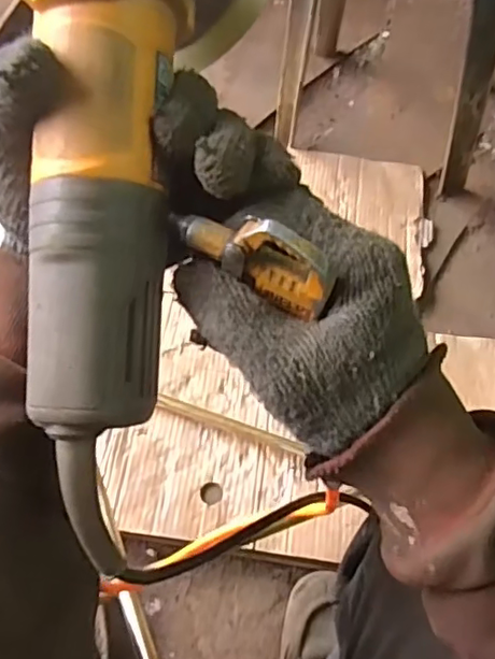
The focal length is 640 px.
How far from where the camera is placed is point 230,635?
713 mm

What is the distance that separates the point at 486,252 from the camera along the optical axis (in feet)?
3.165

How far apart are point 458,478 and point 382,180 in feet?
2.692

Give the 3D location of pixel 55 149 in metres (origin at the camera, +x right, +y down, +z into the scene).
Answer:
(-0.080, -0.075, 0.258)

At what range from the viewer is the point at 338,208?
100.5cm

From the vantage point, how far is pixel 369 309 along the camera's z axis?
254 mm

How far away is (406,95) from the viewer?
1.127 meters

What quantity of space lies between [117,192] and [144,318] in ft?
0.177

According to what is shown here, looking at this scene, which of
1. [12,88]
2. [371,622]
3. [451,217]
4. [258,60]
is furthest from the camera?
[258,60]

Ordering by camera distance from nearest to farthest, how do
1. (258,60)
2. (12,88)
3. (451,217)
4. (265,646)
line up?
(12,88), (265,646), (451,217), (258,60)

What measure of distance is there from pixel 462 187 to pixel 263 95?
391mm

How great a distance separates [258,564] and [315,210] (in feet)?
1.889

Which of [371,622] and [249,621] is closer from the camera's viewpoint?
[371,622]

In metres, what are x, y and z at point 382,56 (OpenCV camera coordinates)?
(0.261, -0.528, 1.189)

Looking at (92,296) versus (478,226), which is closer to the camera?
(92,296)

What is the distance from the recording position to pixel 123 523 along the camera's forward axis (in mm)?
723

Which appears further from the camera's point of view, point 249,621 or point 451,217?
point 451,217

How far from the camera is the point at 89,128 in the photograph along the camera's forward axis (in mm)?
255

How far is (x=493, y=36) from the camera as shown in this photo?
799 millimetres

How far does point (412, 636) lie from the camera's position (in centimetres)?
33.0

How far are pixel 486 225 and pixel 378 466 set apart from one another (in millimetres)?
831

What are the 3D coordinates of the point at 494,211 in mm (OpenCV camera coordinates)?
(394, -190, 1002)

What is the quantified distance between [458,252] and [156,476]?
1.825ft
